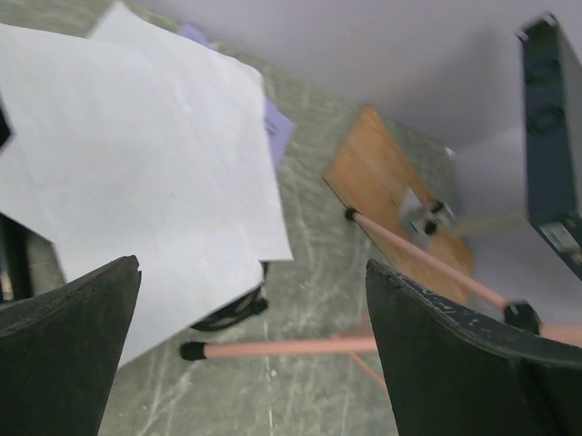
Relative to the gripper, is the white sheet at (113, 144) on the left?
yes

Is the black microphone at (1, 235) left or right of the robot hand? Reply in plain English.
Horizontally, the black microphone at (1, 235) is offset from the gripper to the left.

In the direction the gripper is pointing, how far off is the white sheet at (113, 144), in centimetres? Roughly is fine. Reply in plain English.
For the fingertips to be even with the white sheet at (113, 144), the arm must advance 21 cm.

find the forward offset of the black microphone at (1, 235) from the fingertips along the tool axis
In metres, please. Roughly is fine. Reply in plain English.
The black microphone at (1, 235) lies ahead of the gripper tips, along the gripper axis, by 0.10 m.

